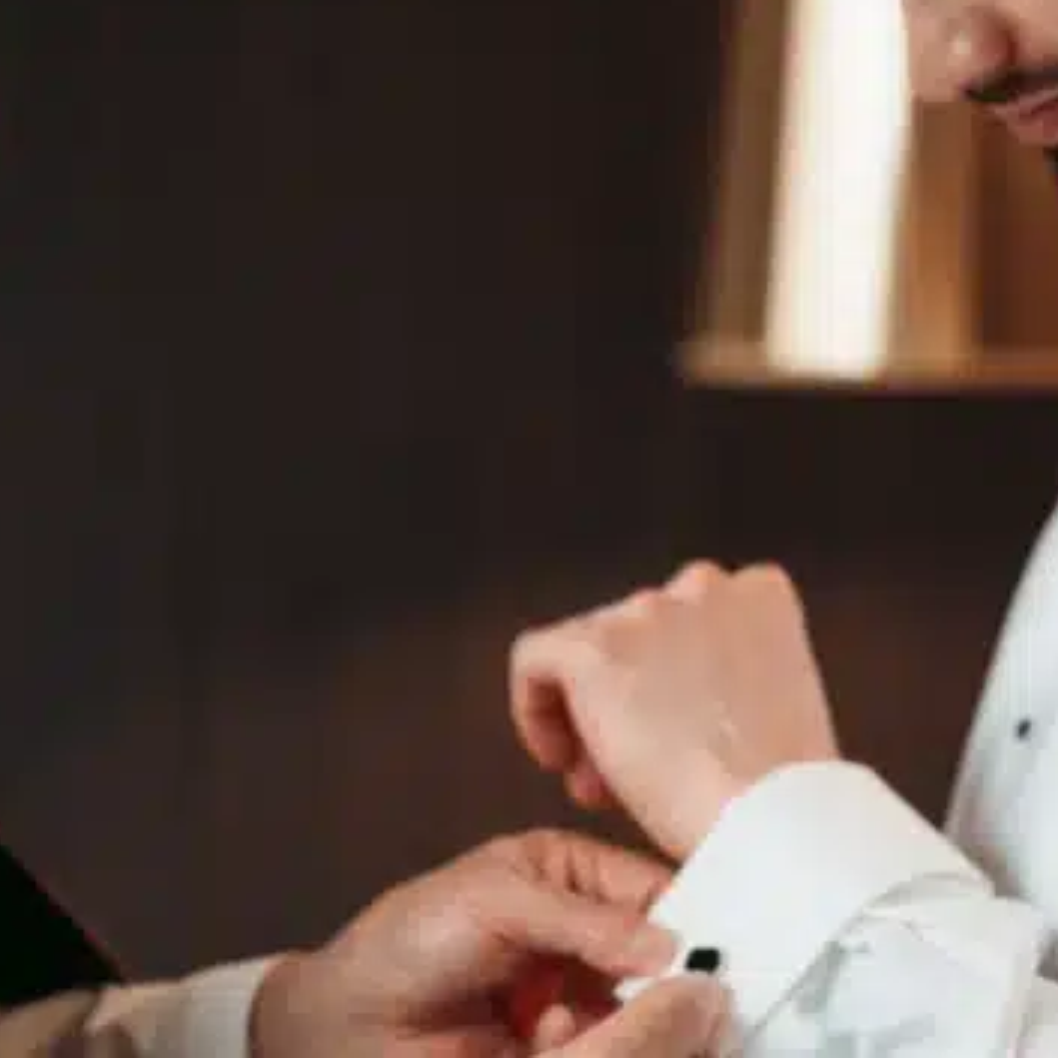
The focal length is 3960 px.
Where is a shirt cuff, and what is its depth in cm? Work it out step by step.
Pixel: (795, 879)
Opposite edges: (624, 996), (909, 804)
Size in the image = √((909 - 624)² + (996 - 804)²) = 344 px
Real size ≈ 9.2 cm
Depth = focal length × real size / size in the image = 3960 × 9.2 / 344 = 105.9 cm
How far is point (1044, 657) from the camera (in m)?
1.116
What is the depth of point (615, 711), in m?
1.125
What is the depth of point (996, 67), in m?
1.084
